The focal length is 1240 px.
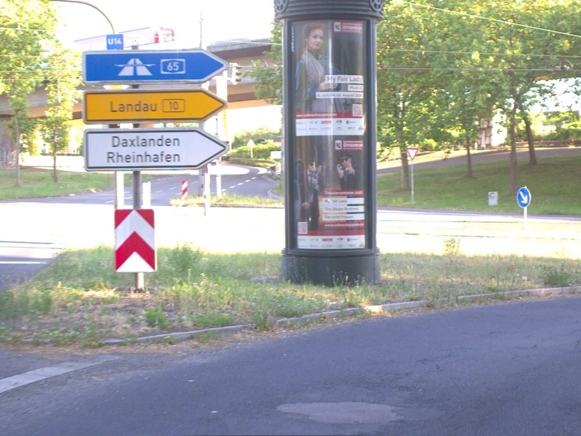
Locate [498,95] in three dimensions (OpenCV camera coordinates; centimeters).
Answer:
(1023, -597, 6128)

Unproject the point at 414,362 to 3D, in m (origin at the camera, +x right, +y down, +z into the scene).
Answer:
(1.20, 1.39, 12.07)

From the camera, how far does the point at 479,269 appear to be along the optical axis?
22.6m

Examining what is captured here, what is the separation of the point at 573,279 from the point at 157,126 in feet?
28.0

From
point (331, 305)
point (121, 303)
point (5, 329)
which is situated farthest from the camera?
point (331, 305)

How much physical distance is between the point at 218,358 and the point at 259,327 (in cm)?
178

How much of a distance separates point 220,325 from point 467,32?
5337 cm

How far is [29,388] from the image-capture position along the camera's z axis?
9.60 meters

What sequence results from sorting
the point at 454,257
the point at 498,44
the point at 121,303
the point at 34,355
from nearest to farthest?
the point at 34,355
the point at 121,303
the point at 454,257
the point at 498,44

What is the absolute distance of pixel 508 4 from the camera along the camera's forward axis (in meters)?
63.8

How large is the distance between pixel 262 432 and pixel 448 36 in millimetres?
57435

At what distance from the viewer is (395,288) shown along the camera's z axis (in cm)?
1783

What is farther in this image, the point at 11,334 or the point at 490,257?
the point at 490,257

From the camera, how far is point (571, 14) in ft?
206

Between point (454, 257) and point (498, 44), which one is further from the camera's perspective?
point (498, 44)

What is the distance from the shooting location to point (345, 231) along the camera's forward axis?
1865 cm

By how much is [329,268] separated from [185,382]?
8.51 m

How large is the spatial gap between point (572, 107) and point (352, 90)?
48299 millimetres

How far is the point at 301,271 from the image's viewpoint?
1888 centimetres

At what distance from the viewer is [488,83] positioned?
63.9 meters

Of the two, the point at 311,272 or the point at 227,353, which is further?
the point at 311,272

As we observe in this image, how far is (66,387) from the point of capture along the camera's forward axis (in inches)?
383

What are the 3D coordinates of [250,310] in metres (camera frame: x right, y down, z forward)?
(-0.47, 1.05, 14.27)
